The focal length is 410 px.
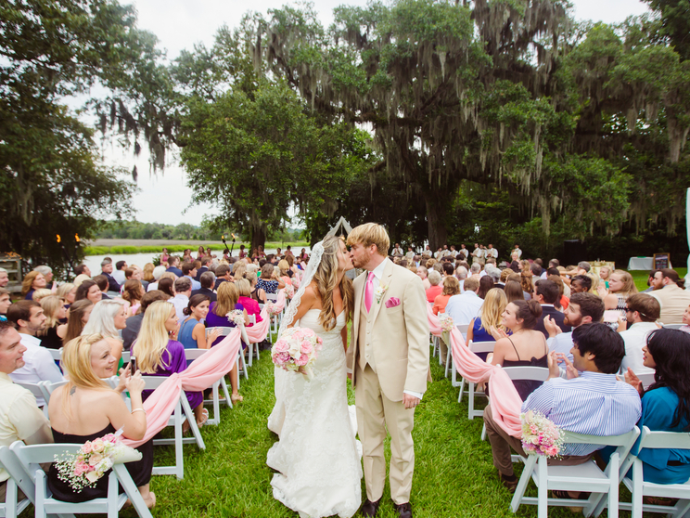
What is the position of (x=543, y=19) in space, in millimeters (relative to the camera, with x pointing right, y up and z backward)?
(6849, 8203, -13888)

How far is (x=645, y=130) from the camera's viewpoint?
1601 centimetres

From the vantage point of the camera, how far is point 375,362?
254 centimetres

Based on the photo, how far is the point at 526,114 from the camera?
42.6 feet

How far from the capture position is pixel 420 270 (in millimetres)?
7941

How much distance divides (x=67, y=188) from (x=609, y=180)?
65.2ft

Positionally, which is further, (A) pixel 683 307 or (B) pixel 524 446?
(A) pixel 683 307

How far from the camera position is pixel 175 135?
1648 cm

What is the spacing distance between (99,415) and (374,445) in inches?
64.2

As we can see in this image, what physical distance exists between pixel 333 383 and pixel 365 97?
1404 centimetres

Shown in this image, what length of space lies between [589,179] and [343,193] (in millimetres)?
9013

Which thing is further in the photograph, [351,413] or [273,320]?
[273,320]

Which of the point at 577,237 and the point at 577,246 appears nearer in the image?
the point at 577,246

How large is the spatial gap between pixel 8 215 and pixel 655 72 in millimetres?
23264

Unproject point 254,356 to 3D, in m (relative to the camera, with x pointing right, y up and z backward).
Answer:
(-1.39, -1.52, -6.39)

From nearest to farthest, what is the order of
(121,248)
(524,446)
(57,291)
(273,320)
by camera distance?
(524,446) < (57,291) < (273,320) < (121,248)

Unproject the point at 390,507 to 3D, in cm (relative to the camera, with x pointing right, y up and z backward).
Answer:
(32, -169, -275)

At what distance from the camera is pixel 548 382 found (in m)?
2.42

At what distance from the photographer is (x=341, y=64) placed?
14.5 metres

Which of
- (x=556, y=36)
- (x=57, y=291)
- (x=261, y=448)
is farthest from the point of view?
(x=556, y=36)

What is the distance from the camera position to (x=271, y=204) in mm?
14890

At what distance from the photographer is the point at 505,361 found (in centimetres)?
332

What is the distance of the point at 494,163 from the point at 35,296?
13.6 meters
